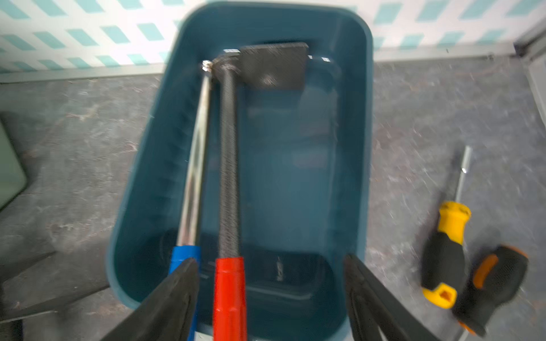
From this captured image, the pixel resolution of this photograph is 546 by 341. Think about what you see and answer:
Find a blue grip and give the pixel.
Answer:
(186, 255)

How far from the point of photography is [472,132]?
10.33 inches

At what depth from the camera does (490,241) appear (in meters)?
0.230

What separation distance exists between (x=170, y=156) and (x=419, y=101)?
0.361 m

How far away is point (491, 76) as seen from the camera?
0.281 m

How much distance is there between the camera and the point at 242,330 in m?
0.154

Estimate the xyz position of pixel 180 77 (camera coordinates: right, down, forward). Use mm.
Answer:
(-119, -112, 257)

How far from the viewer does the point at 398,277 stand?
23.0 cm

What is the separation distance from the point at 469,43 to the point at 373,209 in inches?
12.41

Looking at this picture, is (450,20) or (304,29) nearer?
(304,29)

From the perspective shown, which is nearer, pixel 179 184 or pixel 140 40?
pixel 179 184

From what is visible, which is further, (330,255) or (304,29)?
(304,29)

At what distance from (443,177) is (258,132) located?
10.06 inches

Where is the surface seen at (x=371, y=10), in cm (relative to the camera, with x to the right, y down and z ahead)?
(15.1, -21.3, 28.0)

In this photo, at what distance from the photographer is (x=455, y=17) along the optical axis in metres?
0.285

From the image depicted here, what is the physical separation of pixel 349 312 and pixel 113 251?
222 millimetres

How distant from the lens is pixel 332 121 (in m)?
0.280

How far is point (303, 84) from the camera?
0.288m
